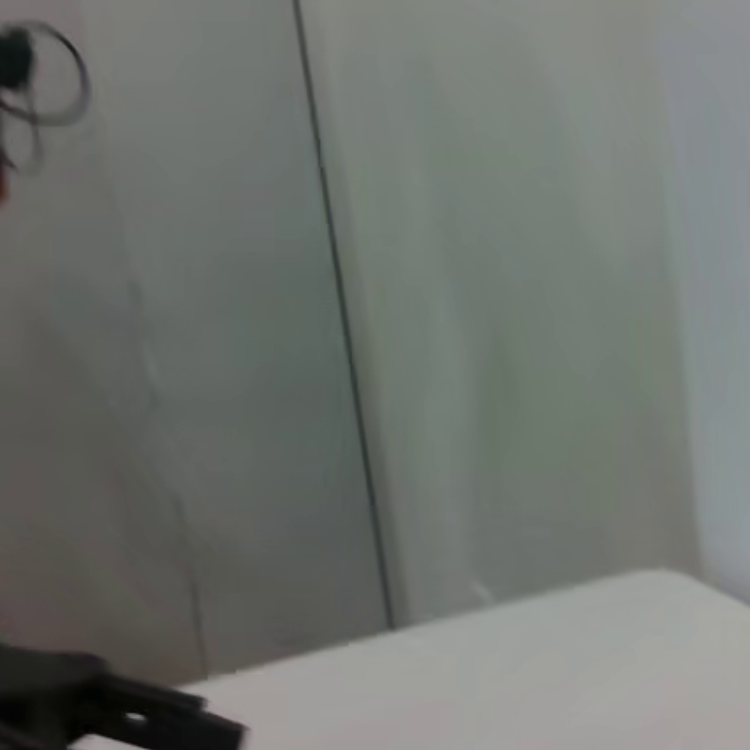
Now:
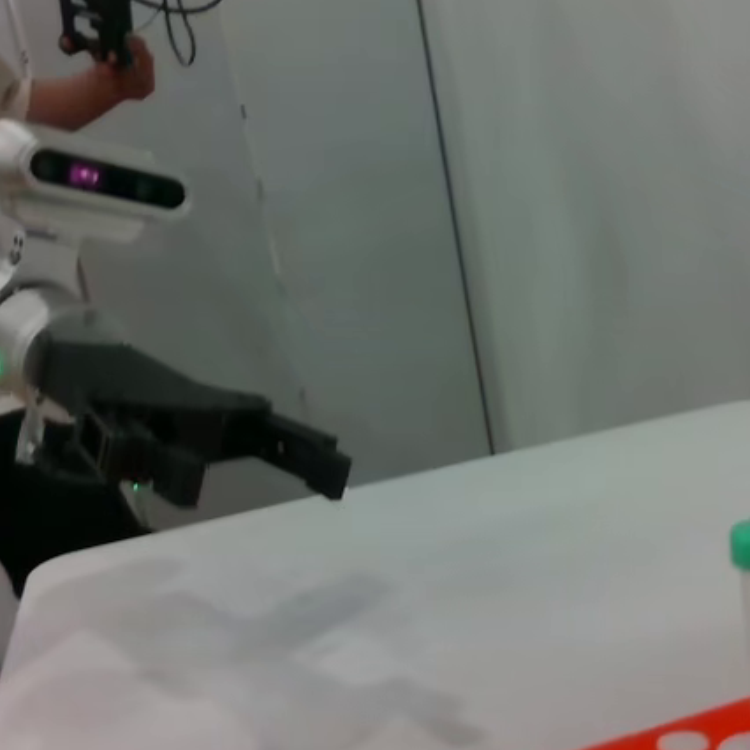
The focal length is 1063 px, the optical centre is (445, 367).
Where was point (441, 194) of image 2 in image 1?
[332, 306]
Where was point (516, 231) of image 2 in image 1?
[408, 350]
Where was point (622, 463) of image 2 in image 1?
[507, 653]
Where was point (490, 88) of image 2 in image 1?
[381, 201]
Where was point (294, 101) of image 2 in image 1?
[175, 207]
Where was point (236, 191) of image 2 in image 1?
[109, 300]
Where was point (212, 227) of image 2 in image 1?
[81, 339]
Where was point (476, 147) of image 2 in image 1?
[367, 260]
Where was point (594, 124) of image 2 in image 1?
[486, 244]
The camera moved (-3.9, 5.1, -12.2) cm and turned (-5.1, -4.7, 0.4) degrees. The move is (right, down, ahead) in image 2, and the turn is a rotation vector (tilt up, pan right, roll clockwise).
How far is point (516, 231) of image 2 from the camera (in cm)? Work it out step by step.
In image 1: (408, 350)
Lens distortion: small
Corrected for the turn = (408, 350) rotated by (5.1, 4.7, -0.4) degrees = (495, 255)
Shift in y = 255 − 231 = 24 px
Pixels from centre = 255 − 367 = -112 px
Depth = (focal length × move down − pixels from centre × move ahead) ÷ shift = (1063 × 5.1 − (-112) × (-12.2)) ÷ 24 = (5421.3 − 1366.4) ÷ 24 = 4054.9 ÷ 24 = 169.0 cm
